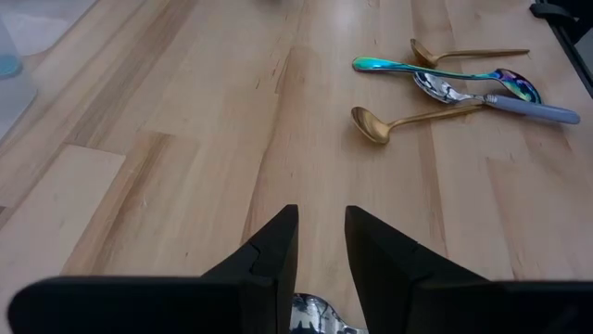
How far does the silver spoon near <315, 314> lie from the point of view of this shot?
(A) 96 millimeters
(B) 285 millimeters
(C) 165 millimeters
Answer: C
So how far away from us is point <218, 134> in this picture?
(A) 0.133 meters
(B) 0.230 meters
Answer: B
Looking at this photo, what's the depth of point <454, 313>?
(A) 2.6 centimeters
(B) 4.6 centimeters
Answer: B
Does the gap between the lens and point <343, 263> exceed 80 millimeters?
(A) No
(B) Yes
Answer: B
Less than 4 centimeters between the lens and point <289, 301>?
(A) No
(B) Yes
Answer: A
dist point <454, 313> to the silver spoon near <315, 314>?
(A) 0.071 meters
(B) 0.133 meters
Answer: B
